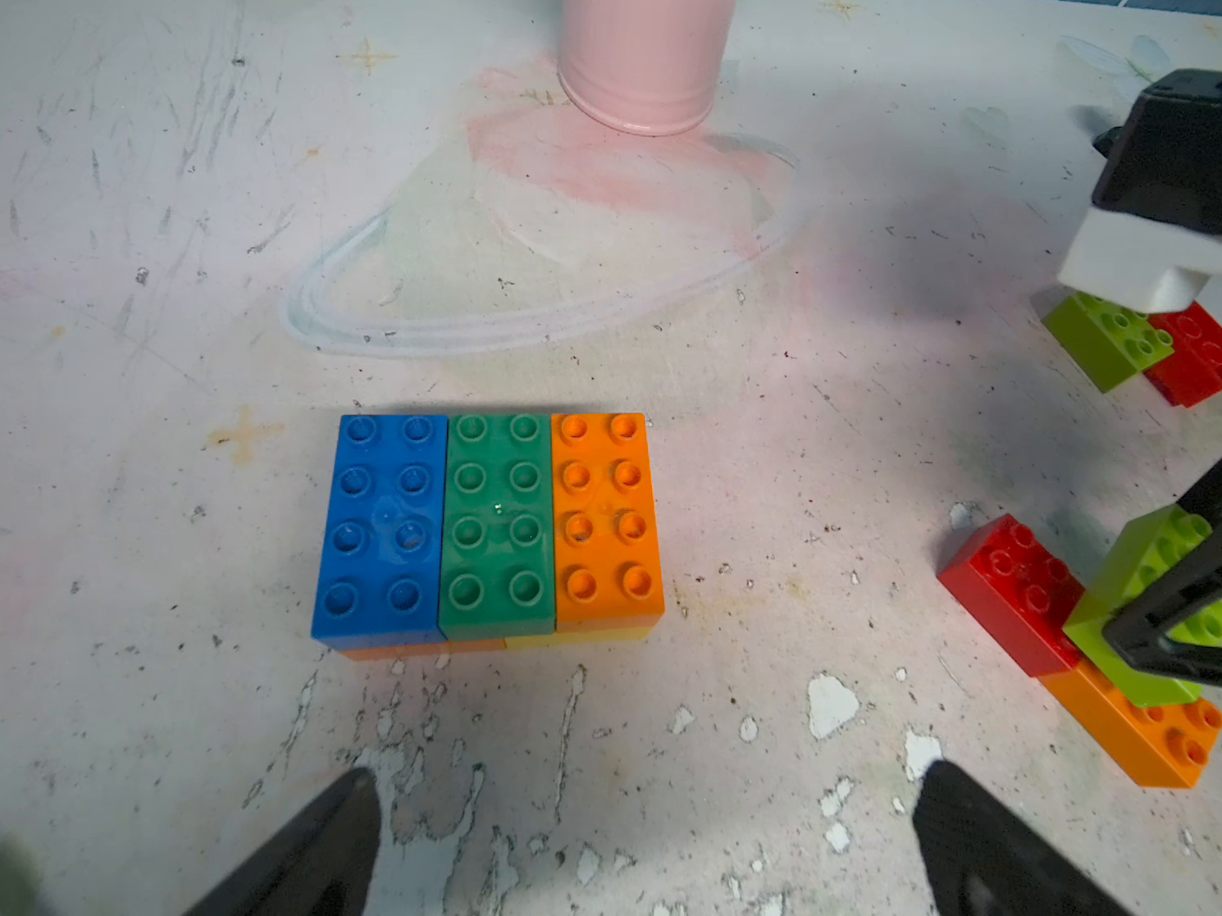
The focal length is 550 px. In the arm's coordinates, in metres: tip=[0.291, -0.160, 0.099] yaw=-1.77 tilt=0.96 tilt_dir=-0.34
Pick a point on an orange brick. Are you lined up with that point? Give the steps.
Orange brick: at (604, 497)
Where the gripper would land, going straight down: (594, 767)
Offset right in the picture ~ -0.004 m
Offset up in the picture ~ 0.070 m
Picture right, in the arm's axes = (cos(yaw), sin(yaw)) = (cos(-1.77), sin(-1.77)) = (-0.198, -0.980)
Picture up, in the arm's axes = (-sin(yaw), cos(yaw)) = (0.980, -0.198)
Move = offset right * picture right + offset up * picture up = -0.004 * (-0.198, -0.980) + 0.070 * (0.980, -0.198) = (0.069, -0.010) m
Target = tip + move = (0.291, -0.160) + (0.069, -0.010) = (0.360, -0.170) m
Distance to move = sqrt(0.069**2 + (-0.010)**2) = 0.070 m
Lined up (within 0.02 m)? 0.070 >= 0.02, so no
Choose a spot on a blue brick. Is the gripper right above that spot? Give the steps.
Blue brick: at (390, 459)
Where the gripper would land, going straight down: (594, 767)
Offset right in the picture ~ -0.069 m
Offset up in the picture ~ 0.079 m
Picture right, in the arm's axes = (cos(yaw), sin(yaw)) = (cos(-1.77), sin(-1.77)) = (-0.198, -0.980)
Picture up, in the arm's axes = (-sin(yaw), cos(yaw)) = (0.980, -0.198)
Move = offset right * picture right + offset up * picture up = -0.069 * (-0.198, -0.980) + 0.079 * (0.980, -0.198) = (0.091, 0.052) m
Target = tip + move = (0.291, -0.160) + (0.091, 0.052) = (0.382, -0.108) m
Distance to move = sqrt(0.091**2 + 0.052**2) = 0.105 m
Lined up (within 0.02 m)? 0.105 >= 0.02, so no
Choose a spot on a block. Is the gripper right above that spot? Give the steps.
Block: at (1003, 576)
Where the gripper would land, going straight down: (594, 767)
Offset right in the picture ~ 0.145 m
Offset up in the picture ~ 0.057 m
Picture right, in the arm's axes = (cos(yaw), sin(yaw)) = (cos(-1.77), sin(-1.77)) = (-0.198, -0.980)
Picture up, in the arm's axes = (-sin(yaw), cos(yaw)) = (0.980, -0.198)
Move = offset right * picture right + offset up * picture up = 0.145 * (-0.198, -0.980) + 0.057 * (0.980, -0.198) = (0.027, -0.153) m
Target = tip + move = (0.291, -0.160) + (0.027, -0.153) = (0.318, -0.313) m
Distance to move = sqrt(0.027**2 + (-0.153)**2) = 0.155 m
Lined up (within 0.02 m)? 0.155 >= 0.02, so no
